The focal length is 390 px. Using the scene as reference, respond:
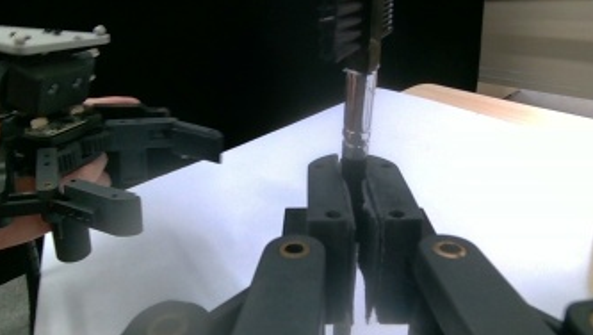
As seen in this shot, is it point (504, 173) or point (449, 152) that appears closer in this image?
point (504, 173)

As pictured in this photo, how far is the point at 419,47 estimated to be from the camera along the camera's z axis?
3.963 ft

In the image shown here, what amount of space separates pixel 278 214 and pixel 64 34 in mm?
221

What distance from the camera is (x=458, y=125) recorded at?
0.449 metres

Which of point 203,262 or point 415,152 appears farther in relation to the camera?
point 415,152

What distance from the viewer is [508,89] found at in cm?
152.8

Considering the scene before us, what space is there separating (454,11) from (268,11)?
0.584 meters

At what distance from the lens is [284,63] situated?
115.2cm

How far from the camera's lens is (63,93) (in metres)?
0.242

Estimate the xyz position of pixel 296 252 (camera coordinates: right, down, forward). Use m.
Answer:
(0.000, 0.016, 0.073)

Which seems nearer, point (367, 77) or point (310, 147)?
point (367, 77)

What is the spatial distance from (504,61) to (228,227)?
59.36 inches

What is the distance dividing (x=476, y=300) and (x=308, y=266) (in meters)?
0.027

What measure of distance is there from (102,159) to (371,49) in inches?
9.54

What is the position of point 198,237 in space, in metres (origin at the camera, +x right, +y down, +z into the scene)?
(-0.092, 0.066, 0.370)

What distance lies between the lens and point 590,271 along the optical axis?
8.26 inches

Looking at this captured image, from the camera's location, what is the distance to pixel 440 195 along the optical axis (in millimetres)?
345

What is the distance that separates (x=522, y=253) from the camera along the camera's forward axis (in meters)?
0.266

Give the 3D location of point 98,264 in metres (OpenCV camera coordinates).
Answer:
(-0.183, 0.090, 0.367)

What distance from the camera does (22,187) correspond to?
0.226 m

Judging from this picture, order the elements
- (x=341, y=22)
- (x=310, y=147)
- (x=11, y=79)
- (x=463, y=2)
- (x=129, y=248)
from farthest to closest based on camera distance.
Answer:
1. (x=463, y=2)
2. (x=310, y=147)
3. (x=129, y=248)
4. (x=11, y=79)
5. (x=341, y=22)

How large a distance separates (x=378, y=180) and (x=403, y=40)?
121.9cm

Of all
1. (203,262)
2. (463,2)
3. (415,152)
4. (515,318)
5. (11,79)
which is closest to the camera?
(515,318)
